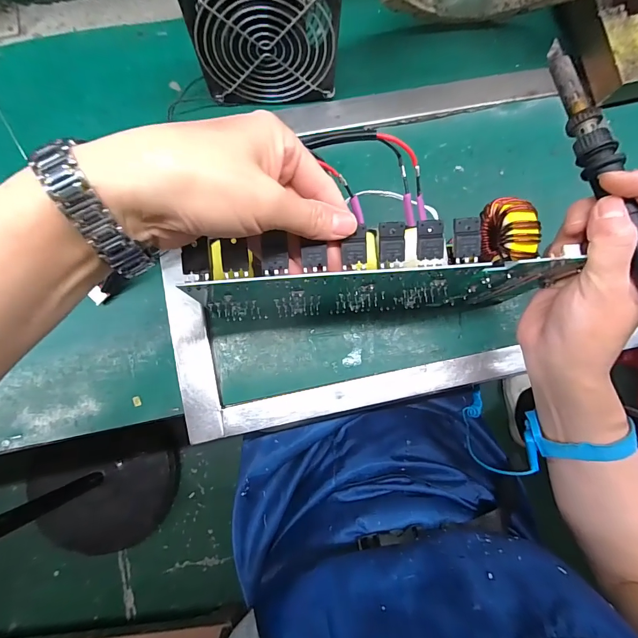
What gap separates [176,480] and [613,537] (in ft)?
3.33

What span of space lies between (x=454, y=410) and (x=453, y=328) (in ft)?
0.52

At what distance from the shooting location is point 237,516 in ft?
1.32

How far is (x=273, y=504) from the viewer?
1.353ft

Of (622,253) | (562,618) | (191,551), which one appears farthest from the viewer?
(191,551)

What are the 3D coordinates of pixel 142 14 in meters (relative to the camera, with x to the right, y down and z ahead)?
(-0.182, -0.314, 0.366)

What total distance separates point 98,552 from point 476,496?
1.14 meters

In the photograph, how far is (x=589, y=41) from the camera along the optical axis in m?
0.35

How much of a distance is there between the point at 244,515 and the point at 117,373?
0.22 meters

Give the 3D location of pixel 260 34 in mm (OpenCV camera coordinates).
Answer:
(-46, -228, 284)

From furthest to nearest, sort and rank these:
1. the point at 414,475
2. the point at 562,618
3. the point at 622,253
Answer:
1. the point at 414,475
2. the point at 622,253
3. the point at 562,618

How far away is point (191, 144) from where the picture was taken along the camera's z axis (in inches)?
5.60

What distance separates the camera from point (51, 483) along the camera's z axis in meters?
1.04

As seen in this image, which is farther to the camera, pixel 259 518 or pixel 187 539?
pixel 187 539

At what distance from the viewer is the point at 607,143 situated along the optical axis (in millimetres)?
216

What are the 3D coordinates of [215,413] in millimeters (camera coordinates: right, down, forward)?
(-89, 81, 306)

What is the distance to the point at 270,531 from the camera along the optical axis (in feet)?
1.31

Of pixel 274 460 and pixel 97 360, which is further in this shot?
pixel 274 460

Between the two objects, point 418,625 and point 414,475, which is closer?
point 418,625

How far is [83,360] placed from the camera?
1.026ft

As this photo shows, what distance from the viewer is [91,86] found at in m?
0.35

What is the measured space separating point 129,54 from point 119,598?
1.30m

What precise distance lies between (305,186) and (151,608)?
124.2 cm
